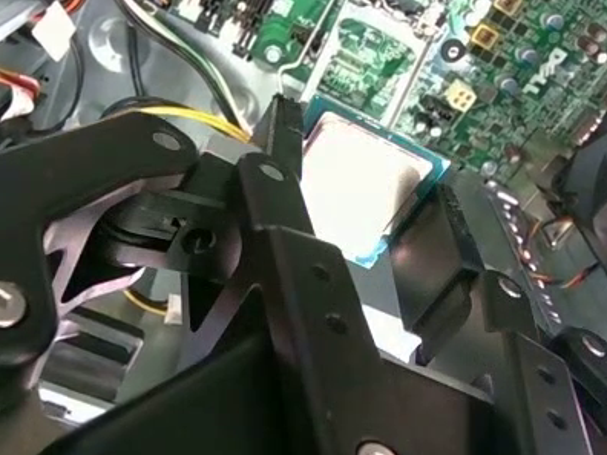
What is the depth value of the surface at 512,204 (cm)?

around 34.5 cm

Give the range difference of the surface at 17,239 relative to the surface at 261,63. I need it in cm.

around -23.2 cm

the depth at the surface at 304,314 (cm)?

around 8.0 cm

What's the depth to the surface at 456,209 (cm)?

around 14.8 cm

